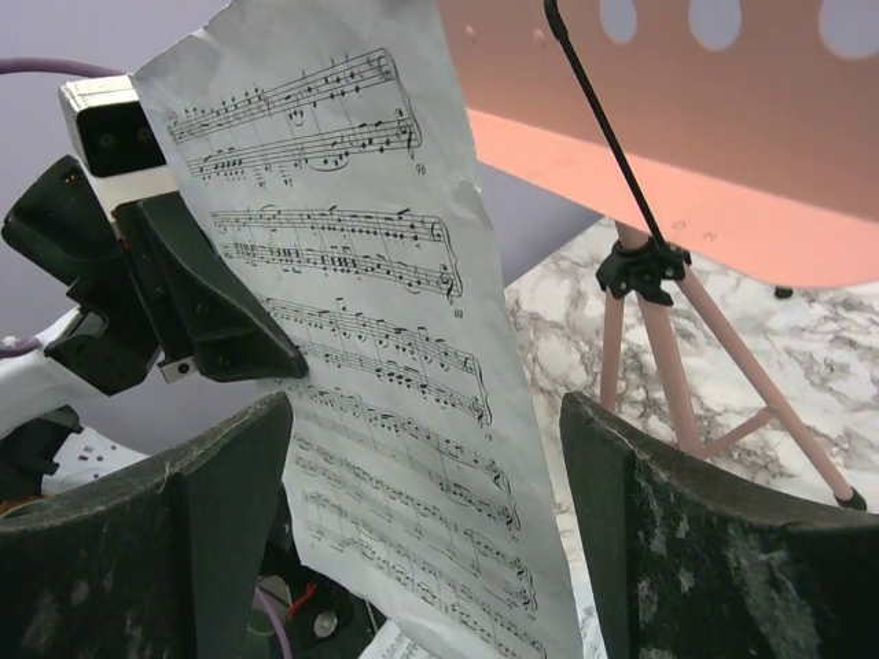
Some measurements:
Prompt: If a vertical line is drawn on the image halfway between the thin black rod @ (x=642, y=199) and the sheet-music page @ (x=309, y=124), is the sheet-music page @ (x=309, y=124) to its left or right?
Response: left

Prompt: Would sliding the sheet-music page @ (x=309, y=124) rightward in the image start closing the horizontal gap to the thin black rod @ (x=642, y=199)?
Response: yes

